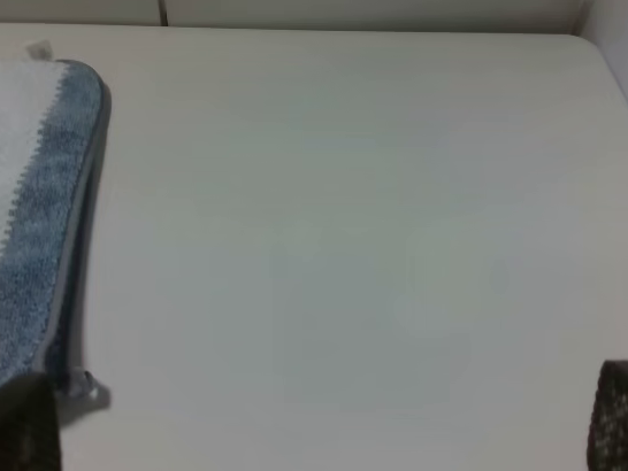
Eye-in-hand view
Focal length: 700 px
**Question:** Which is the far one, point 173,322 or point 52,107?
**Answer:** point 52,107

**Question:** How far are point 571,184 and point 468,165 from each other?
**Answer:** around 7.8 cm

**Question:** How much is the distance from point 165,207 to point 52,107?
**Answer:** around 13.4 cm

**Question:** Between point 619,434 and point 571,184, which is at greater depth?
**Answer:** point 571,184

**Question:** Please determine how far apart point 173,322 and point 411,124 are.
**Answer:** around 26.7 cm

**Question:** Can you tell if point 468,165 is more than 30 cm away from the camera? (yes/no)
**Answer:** yes

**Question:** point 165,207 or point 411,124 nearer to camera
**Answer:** point 165,207

